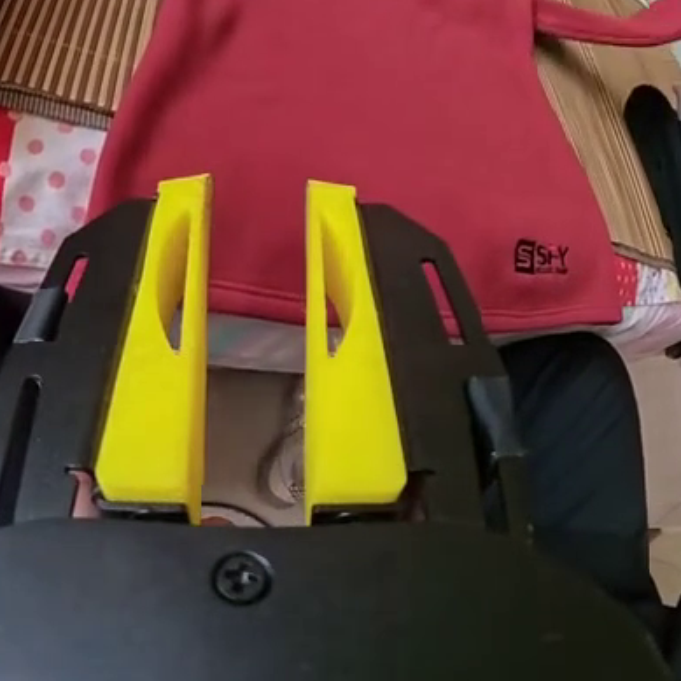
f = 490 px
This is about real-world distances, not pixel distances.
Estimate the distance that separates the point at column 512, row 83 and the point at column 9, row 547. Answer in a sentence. The estimated distance from the point at column 9, row 547 to the point at column 512, row 83 is 56.7 cm.
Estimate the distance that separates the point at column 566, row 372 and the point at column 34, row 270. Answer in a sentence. The estimated distance from the point at column 34, row 270 to the point at column 566, row 372 is 55.4 cm.
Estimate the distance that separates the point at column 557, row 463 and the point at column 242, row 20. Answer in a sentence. The estimated distance from the point at column 242, row 20 to the point at column 557, row 463 is 52.9 cm.
